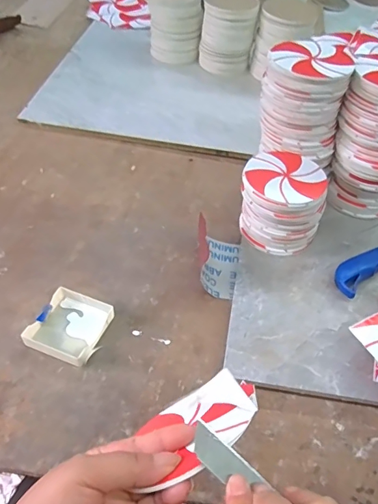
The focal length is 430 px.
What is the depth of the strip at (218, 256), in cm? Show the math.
Edge pixels: (199, 213), (231, 299)
Real size: about 11.5 cm
Apparent size = sqrt((231 - 199)^2 + (299 - 213)^2) = 92 px
Depth = focal length * real size / apparent size = 430 * 11.5 / 92 = 53.8 cm
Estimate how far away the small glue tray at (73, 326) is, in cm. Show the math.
Edge pixels: (30, 324), (96, 351)
Real size: about 7.9 cm
Apparent size = sqrt((96 - 30)^2 + (351 - 324)^2) = 71 px
Depth = focal length * real size / apparent size = 430 * 7.9 / 71 = 47.8 cm
